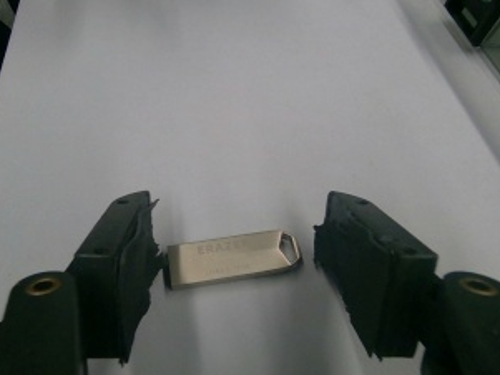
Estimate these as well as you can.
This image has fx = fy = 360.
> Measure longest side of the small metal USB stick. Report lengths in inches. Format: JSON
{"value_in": 1.5}
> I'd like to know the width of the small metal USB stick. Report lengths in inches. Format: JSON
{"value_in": 0.5}
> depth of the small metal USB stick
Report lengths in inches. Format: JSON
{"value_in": 4.2}
